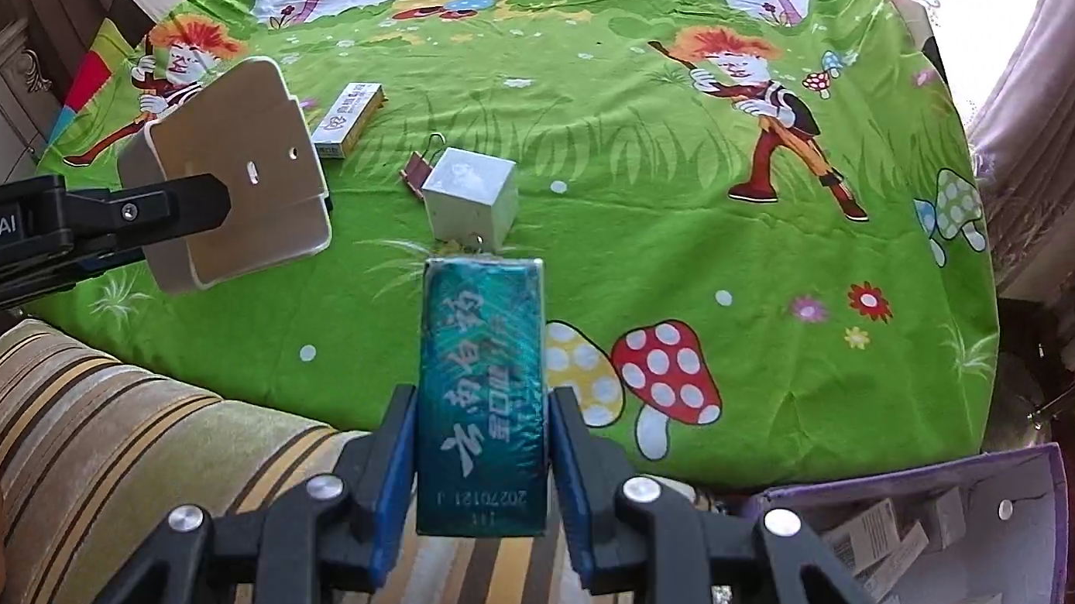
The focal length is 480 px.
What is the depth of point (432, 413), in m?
0.103
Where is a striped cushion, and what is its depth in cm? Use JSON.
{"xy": [170, 451], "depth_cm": 14.9}
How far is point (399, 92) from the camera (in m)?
0.370
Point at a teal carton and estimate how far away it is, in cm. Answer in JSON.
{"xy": [483, 396], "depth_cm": 10.5}
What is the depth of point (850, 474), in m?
0.172
